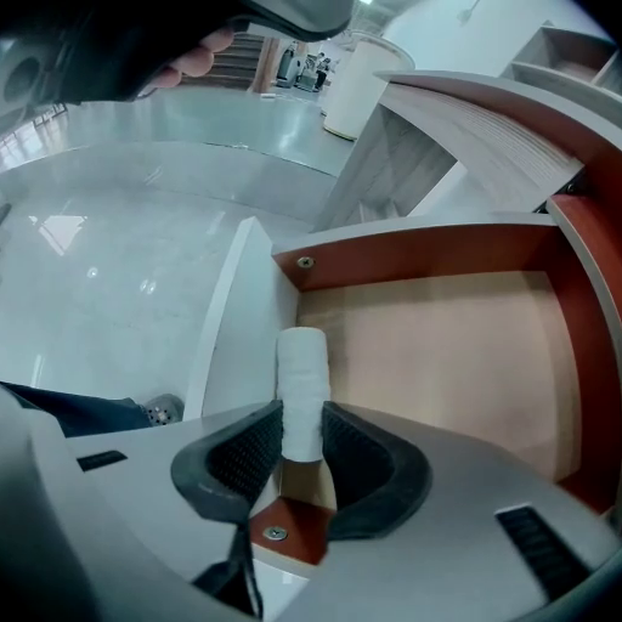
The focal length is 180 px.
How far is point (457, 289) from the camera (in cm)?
11.8
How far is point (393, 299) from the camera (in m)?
0.138
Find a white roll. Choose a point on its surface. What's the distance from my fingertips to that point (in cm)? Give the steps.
Where the fingertips would meet: pixel (290, 399), depth ≈ 10.7 cm
White roll: pixel (303, 360), depth ≈ 11.3 cm
Ahead = object depth - fingertip depth = 11.3 - 10.7 = 0.6 cm
Right of the fingertips ≈ 0.8 cm
Down from the fingertips ≈ -2.3 cm
Straight-line distance = √(ahead² + right² + down²) = √(0.6² + 0.8² + (-2.3)²) = 2.5 cm
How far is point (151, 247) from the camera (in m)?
0.593
